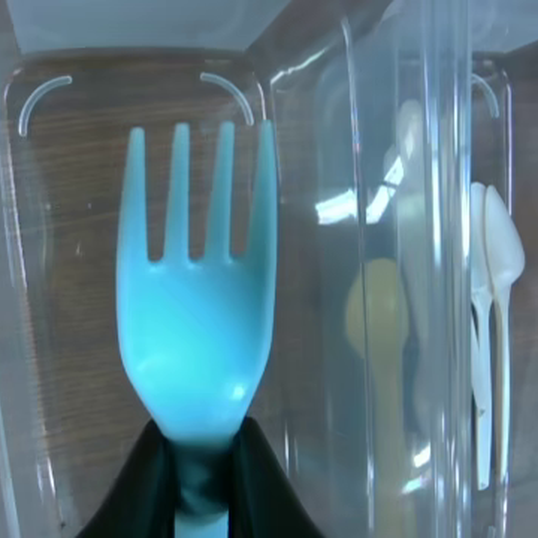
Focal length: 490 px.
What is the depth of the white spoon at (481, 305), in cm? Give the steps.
Physical size ≈ 17.1 cm
Opposite edges: (479, 184), (485, 487)
Size in the image = sqrt((485 - 479)^2 + (487 - 184)^2) = 303 px
Depth = focal length * physical size / size in the image = 490 * 17.1 / 303 = 27.7 cm
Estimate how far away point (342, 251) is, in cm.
23.8
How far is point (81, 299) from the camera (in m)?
0.21
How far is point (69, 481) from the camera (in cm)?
21.9
